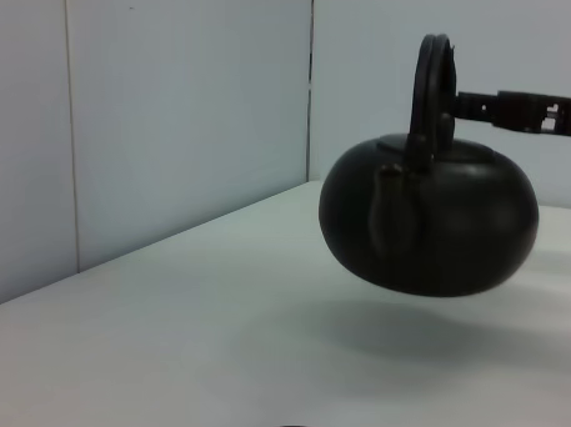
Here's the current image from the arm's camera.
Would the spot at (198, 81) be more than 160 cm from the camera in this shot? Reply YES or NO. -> NO
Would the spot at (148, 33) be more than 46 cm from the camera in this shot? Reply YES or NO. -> YES
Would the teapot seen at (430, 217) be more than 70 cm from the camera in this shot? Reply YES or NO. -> NO
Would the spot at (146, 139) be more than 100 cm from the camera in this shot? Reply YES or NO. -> NO
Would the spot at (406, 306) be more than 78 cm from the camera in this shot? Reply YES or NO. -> NO
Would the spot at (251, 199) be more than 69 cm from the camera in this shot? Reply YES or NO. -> YES
